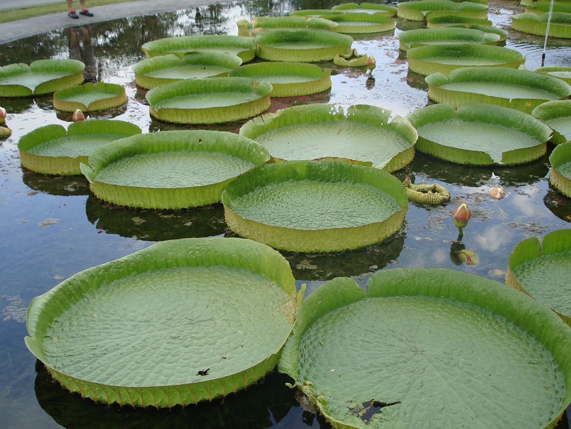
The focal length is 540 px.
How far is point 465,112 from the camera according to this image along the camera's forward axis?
652 cm

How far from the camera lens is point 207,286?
12.3 feet

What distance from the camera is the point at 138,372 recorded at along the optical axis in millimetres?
3002

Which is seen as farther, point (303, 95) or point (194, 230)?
point (303, 95)

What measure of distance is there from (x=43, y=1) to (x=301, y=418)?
14.4m

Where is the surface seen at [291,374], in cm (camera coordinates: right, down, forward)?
(3, 85, 285)

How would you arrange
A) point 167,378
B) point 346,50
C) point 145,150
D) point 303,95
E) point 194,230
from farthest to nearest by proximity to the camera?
point 346,50, point 303,95, point 145,150, point 194,230, point 167,378

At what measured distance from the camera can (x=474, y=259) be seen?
4217 millimetres

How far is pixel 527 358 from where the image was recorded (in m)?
3.04

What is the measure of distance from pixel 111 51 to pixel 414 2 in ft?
25.6

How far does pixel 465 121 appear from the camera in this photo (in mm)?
6526

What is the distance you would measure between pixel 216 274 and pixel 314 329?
913 millimetres

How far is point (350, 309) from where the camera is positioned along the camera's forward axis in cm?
348

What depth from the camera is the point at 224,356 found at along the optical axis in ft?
10.2

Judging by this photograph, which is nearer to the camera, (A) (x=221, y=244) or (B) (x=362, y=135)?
(A) (x=221, y=244)

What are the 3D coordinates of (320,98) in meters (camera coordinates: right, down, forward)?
(0.51, -1.68, 7.86)

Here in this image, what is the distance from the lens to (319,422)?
2.90m

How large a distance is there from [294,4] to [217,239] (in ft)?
42.9

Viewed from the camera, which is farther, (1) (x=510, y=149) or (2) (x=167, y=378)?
(1) (x=510, y=149)

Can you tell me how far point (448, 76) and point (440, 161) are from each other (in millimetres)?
3030

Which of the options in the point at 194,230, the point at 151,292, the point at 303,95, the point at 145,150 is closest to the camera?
the point at 151,292

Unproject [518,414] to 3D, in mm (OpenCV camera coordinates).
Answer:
(1174, 1008, 2688)

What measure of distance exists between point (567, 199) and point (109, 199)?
4351mm
